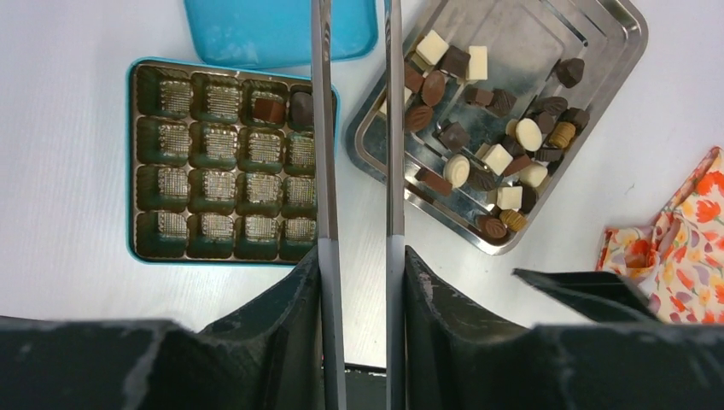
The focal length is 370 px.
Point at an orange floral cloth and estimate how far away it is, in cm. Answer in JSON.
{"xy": [667, 254], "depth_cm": 49.3}
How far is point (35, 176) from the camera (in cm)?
35.4
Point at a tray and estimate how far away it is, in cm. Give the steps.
Position in the image: (222, 198)
Edges: (222, 68), (222, 261)
Span in pixels = 261 - 68 = 193 px
Actual span ≈ 17.7 cm
Distance from the camera = focal length × actual span / span in pixels = 370 × 17.7 / 193 = 33.9 cm
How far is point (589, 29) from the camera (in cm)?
44.7
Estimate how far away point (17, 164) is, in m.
0.35
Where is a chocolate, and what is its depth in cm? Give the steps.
Position in the image: (433, 85)
Edges: (428, 105), (439, 71)
Span in pixels = √((439 - 428)² + (105 - 71)²) = 36 px
Actual span ≈ 3.8 cm
Distance from the camera = focal length × actual span / span in pixels = 370 × 3.8 / 36 = 39.1 cm
